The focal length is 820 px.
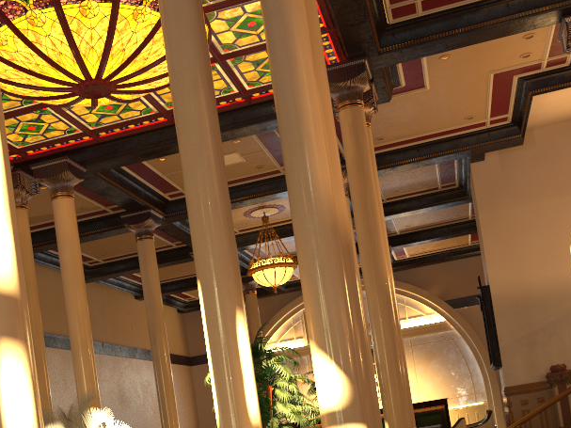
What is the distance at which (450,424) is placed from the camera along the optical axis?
77.8 feet

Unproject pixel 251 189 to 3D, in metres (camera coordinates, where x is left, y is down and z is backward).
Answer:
(0.70, -0.46, -16.96)

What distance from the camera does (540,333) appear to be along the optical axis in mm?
16017

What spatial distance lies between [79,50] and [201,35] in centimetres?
321

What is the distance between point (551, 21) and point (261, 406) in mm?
7147

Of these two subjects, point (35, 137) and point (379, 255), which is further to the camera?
point (35, 137)

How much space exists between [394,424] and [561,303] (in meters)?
6.93

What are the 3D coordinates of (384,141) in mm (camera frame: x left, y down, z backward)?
(-1811, -1294, -15907)

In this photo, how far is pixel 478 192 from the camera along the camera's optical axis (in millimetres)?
16922

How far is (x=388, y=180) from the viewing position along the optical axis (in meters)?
18.4

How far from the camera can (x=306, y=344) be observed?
28166 millimetres

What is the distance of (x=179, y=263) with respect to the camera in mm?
21518

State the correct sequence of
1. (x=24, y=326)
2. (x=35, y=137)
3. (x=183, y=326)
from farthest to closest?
(x=183, y=326)
(x=35, y=137)
(x=24, y=326)

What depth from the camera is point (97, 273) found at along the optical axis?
2150 cm

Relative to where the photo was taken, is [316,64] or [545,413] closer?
[316,64]

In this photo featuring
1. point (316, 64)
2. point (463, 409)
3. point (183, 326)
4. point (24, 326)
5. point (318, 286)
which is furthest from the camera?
point (183, 326)

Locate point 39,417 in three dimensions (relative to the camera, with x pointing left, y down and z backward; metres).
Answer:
(0.94, 0.77, -3.04)

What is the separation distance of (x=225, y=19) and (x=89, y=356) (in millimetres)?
5396

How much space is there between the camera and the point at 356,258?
1552cm

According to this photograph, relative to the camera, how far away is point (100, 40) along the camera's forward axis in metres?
9.68

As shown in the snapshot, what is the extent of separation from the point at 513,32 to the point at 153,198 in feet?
25.5

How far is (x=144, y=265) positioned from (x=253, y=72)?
5603 mm

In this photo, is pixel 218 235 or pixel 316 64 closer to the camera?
pixel 218 235
